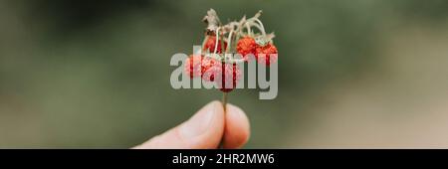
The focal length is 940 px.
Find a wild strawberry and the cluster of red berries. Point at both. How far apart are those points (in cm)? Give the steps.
Wild strawberry: pixel (228, 77), depth ≈ 37.9 cm
Cluster of red berries: pixel (221, 47), depth ≈ 37.9 cm
Difference across the image ≈ 1.2 cm
Depth difference = 37.9 − 37.9 = 0.0 cm
Total distance = √(difference across the image² + depth difference²) = √(1.2² + 0.0²) = 1.2 cm
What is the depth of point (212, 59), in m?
0.377
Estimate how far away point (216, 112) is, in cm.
41.9
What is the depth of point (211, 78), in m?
0.382
